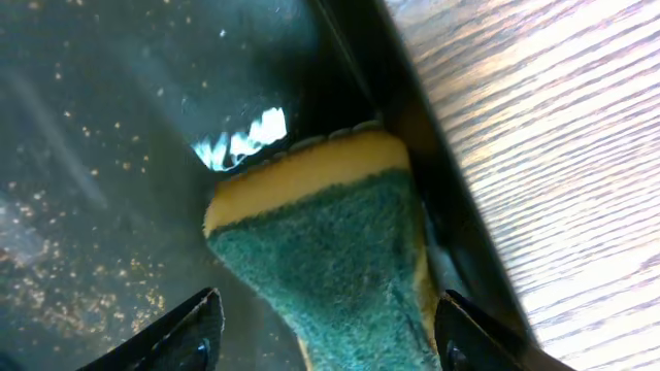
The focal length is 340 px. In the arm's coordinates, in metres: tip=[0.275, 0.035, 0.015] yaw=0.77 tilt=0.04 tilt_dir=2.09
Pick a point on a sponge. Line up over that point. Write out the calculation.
Sponge: at (321, 237)
Spot straight below the gripper: (326, 306)
Gap right in the image ≈ -0.001 m
Gap up in the image ≈ 0.025 m
Image right, in the arm's axes = (cos(yaw), sin(yaw)) = (cos(0.77), sin(0.77)) = (0.718, 0.696)
Image up, in the arm's axes = (-sin(yaw), cos(yaw)) = (-0.696, 0.718)
Move = gap right × image right + gap up × image up = -0.001 × (0.718, 0.696) + 0.025 × (-0.696, 0.718) = (-0.018, 0.017) m
New position = tip + move = (0.275, 0.035) + (-0.018, 0.017) = (0.257, 0.052) m
Distance to move = √((-0.018)² + 0.017²) = 0.025 m
Already lined up (within 0.02 m)? 0.025 ≥ 0.02, so no
